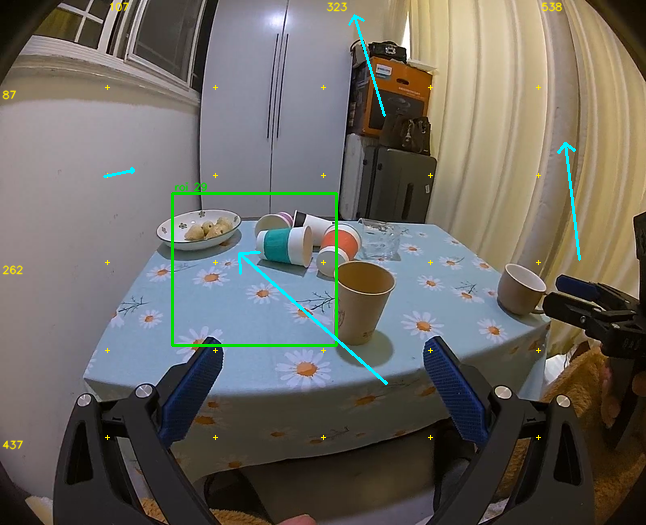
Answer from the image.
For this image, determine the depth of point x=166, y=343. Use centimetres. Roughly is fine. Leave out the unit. 26
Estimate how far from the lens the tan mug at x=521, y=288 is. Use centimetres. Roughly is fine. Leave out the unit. 34
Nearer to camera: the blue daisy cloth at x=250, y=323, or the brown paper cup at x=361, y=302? brown paper cup
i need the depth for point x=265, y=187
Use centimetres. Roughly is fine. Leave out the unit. 165
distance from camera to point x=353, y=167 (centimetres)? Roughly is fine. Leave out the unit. 159
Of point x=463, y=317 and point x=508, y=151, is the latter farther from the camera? yes
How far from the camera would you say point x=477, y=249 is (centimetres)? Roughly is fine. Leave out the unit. 110
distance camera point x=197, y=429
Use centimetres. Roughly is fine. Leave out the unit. 23
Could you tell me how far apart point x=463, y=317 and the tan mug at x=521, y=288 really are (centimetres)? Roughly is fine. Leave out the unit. 13
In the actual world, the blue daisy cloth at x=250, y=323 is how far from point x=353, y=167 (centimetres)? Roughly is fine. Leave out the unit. 151
